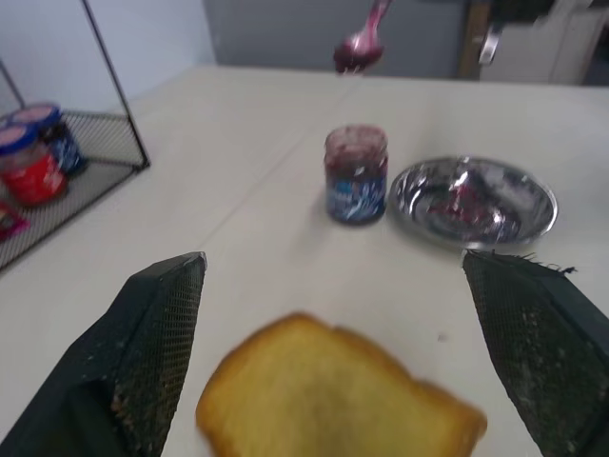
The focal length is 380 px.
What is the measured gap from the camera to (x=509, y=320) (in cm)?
7.9

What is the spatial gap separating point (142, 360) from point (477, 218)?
33.1cm

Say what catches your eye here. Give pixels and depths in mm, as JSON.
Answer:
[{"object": "bread slice", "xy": [333, 405], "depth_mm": 204}]

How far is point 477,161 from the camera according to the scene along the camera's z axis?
1.208 ft

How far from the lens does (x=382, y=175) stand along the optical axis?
322 mm

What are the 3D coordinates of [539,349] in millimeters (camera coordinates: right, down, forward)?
(44, 22, 70)

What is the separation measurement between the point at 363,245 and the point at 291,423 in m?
0.17

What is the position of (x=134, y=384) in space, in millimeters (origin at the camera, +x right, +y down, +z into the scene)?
(-27, 25, 61)

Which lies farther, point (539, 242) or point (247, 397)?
point (539, 242)

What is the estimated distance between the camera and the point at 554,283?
0.231ft

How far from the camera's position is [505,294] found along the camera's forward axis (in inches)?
3.20

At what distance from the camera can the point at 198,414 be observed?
8.38 inches

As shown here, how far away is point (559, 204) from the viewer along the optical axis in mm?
350

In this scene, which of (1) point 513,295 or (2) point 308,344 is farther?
(2) point 308,344

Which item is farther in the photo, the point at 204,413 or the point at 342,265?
the point at 342,265

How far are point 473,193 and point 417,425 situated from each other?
240 millimetres

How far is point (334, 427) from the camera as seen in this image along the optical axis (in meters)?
0.20

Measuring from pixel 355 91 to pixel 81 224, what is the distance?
457 mm
